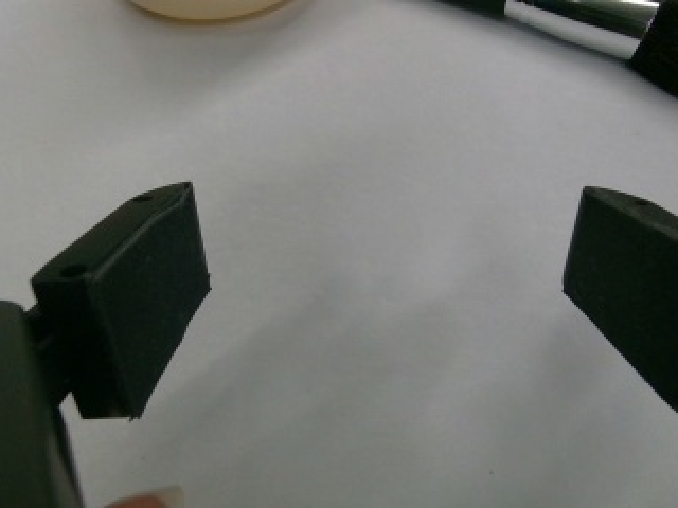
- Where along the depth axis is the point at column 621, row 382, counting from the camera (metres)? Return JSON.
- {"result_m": 0.12}
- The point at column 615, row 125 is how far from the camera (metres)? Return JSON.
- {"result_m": 0.16}
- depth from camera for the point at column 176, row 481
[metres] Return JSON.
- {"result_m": 0.11}
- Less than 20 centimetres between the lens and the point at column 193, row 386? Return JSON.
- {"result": true}
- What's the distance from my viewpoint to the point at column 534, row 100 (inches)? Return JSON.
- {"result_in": 6}
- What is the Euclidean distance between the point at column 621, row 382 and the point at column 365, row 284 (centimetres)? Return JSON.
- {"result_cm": 7}
